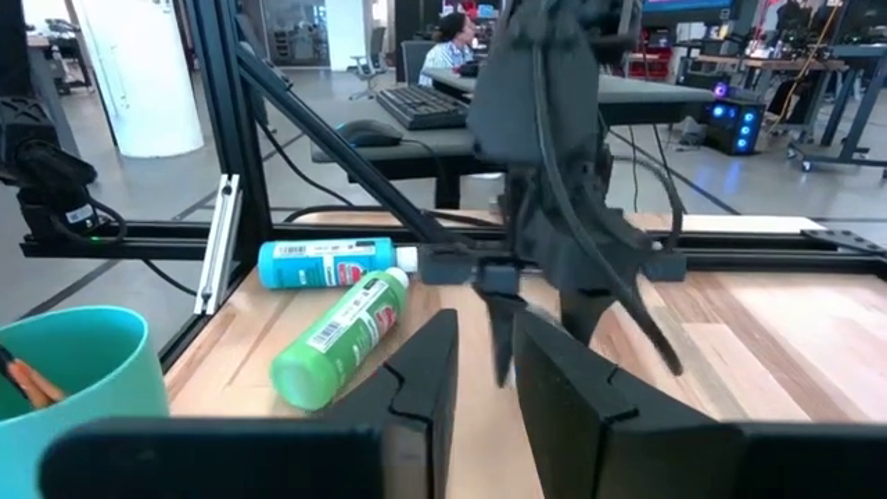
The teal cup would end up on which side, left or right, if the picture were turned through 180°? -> Right
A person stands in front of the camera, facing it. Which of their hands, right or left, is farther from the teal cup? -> Left
